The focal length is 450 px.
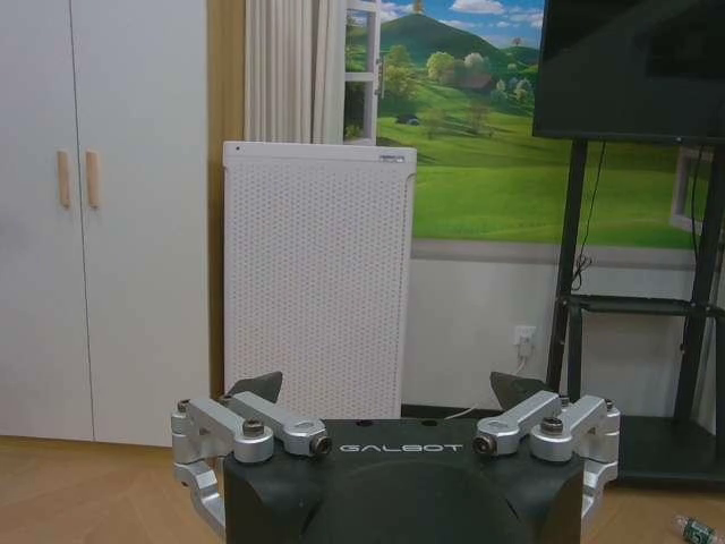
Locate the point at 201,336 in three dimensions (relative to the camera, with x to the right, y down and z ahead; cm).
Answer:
(-51.5, 18.3, 139.9)

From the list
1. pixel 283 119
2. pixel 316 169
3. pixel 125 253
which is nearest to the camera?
pixel 316 169

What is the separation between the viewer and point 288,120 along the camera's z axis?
5.317 ft

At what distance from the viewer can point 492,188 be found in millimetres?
1765

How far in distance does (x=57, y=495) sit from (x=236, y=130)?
4.190ft

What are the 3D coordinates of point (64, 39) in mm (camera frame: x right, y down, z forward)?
(-876, -696, 1286)

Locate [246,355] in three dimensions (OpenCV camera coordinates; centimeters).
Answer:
(-36.5, 23.9, 137.6)

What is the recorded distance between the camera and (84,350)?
4.690ft

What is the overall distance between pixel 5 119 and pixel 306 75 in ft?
3.108

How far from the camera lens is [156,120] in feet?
4.286

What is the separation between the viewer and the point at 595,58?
1420mm

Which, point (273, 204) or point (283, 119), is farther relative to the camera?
point (283, 119)

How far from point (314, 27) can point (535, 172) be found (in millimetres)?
993

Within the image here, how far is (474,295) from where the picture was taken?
1836mm

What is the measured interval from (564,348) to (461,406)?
491mm

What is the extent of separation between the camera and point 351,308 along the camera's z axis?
1333 mm

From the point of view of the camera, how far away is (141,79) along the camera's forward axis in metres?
1.291

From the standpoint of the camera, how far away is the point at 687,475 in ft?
4.666

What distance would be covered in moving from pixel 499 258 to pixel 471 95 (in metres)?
0.647

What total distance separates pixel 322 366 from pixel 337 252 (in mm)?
355

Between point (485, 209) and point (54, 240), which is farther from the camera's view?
point (485, 209)

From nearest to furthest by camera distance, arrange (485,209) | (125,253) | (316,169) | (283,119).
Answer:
(316,169), (125,253), (283,119), (485,209)
